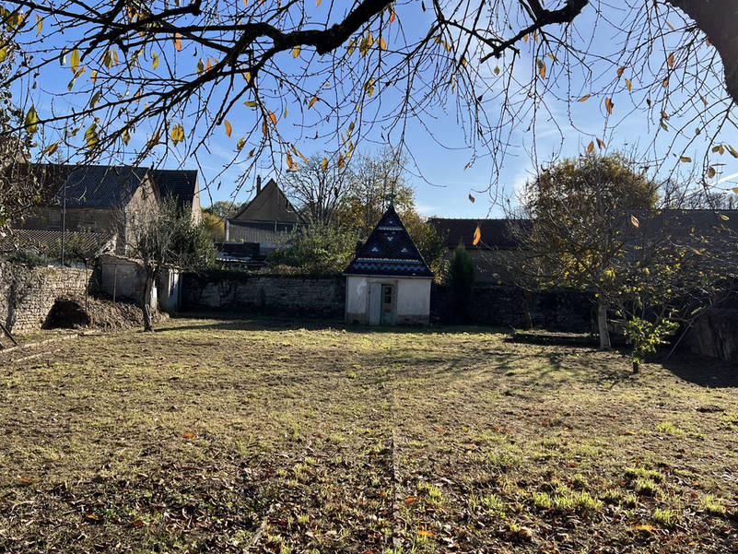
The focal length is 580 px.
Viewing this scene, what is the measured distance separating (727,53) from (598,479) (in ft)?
12.2

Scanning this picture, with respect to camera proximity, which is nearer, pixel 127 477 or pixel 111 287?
pixel 127 477

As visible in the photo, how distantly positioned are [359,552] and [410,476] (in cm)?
155

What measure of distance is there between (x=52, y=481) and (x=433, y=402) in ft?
18.1

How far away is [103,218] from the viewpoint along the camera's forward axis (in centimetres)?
2962

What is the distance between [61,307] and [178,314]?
28.4 ft

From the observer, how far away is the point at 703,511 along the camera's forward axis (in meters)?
4.47

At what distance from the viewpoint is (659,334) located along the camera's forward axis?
45.0ft

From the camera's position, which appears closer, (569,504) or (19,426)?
(569,504)

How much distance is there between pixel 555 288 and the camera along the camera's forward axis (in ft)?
87.0

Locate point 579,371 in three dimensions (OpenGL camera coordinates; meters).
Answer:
(4.78, -2.16, -13.36)

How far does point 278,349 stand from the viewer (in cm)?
1498

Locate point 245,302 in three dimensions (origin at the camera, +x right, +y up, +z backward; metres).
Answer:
(-5.86, -1.24, -27.42)

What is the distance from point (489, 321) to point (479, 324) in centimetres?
58

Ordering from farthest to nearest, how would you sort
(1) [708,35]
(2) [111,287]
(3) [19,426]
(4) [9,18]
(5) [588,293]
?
(5) [588,293], (2) [111,287], (3) [19,426], (1) [708,35], (4) [9,18]

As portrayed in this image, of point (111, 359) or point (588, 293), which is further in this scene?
point (588, 293)

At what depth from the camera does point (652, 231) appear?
1708cm

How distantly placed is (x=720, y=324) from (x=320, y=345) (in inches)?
429

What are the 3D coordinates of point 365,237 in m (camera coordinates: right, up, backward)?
(-0.28, 2.78, -41.61)

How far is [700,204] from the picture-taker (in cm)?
520

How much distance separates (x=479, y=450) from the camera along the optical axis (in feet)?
20.0

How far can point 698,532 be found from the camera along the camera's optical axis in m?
4.08

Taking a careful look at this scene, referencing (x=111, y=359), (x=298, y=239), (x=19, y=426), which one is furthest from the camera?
(x=298, y=239)
